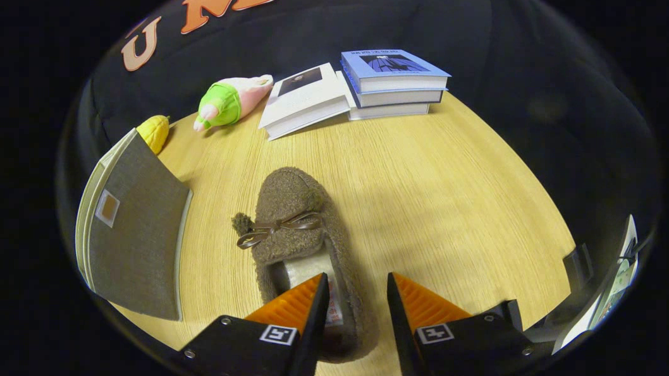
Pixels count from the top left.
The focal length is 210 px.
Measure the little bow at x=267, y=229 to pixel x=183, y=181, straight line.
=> 30.5 cm
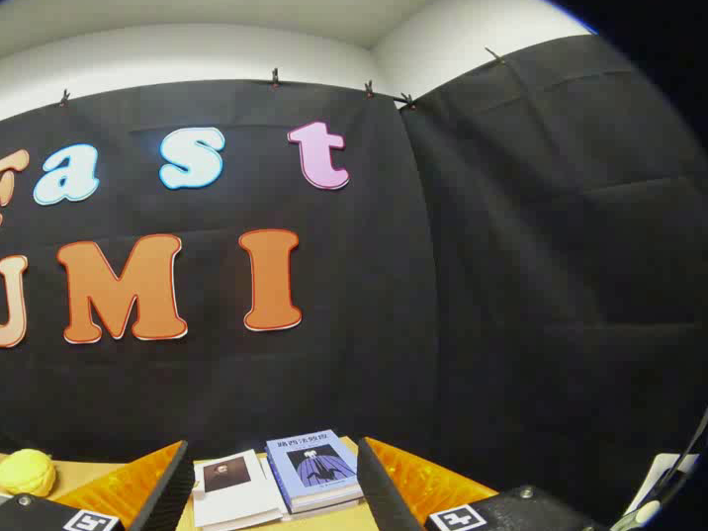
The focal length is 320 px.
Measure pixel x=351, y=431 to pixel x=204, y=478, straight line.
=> 50.6 cm
